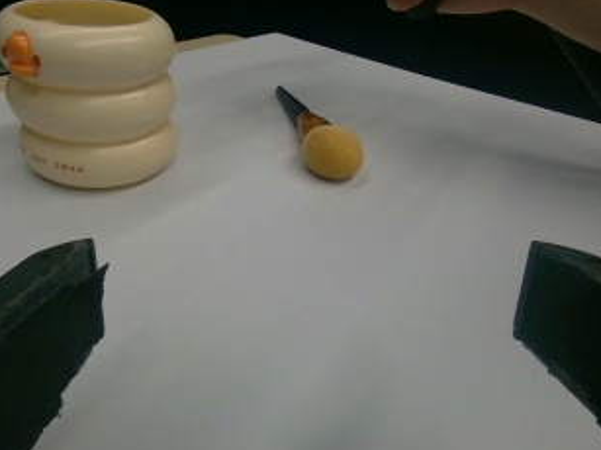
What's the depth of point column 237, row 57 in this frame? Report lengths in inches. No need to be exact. ~21 inches
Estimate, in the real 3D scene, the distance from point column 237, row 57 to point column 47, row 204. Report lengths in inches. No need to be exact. ~14 inches
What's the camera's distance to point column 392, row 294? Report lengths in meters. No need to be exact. ~0.24 meters
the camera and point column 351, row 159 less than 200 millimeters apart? no
